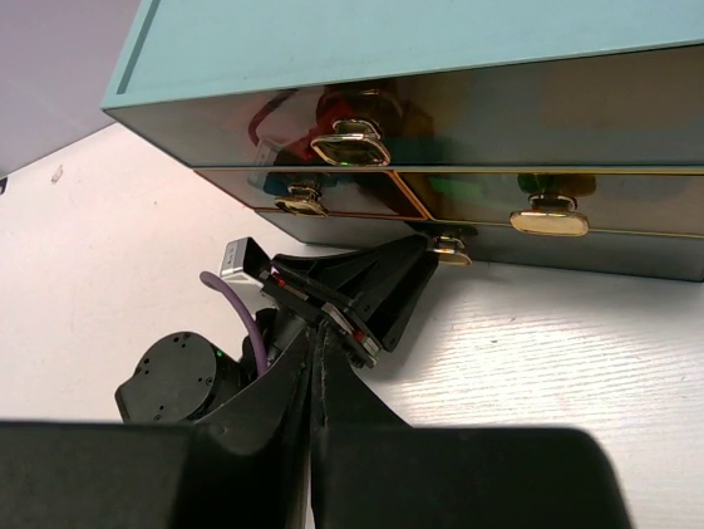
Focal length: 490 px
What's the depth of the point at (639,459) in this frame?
Approx. 307 millimetres.
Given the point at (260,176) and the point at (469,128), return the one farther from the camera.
The point at (260,176).
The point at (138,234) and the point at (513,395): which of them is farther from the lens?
The point at (138,234).
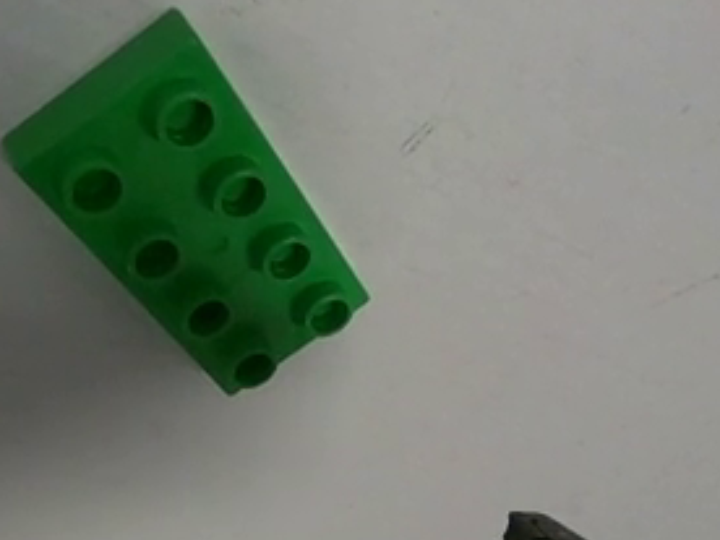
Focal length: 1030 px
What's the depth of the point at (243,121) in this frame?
Approx. 152 millimetres.
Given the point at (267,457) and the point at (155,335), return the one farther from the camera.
The point at (267,457).
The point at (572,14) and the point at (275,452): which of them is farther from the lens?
The point at (275,452).
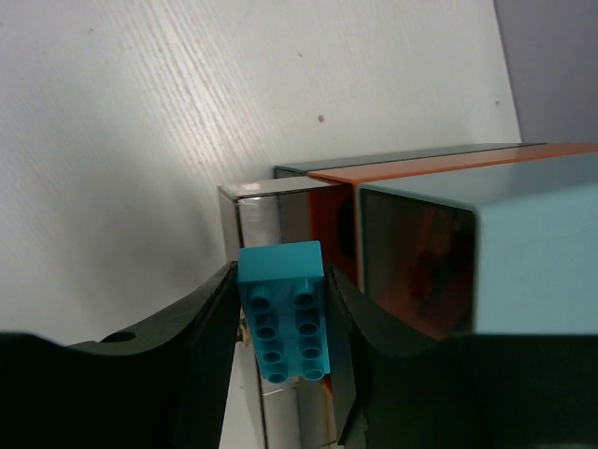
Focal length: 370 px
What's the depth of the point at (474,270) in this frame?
Approx. 114 millimetres.
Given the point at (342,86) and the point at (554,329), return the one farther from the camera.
The point at (342,86).
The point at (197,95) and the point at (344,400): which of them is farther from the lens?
The point at (197,95).
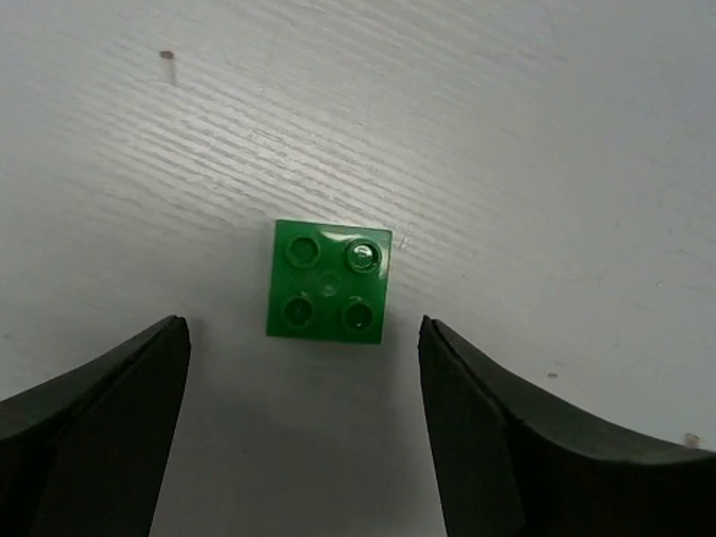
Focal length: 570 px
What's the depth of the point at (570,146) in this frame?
Approx. 179 millimetres.
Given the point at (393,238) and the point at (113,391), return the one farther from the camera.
The point at (393,238).
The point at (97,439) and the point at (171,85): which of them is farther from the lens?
The point at (171,85).
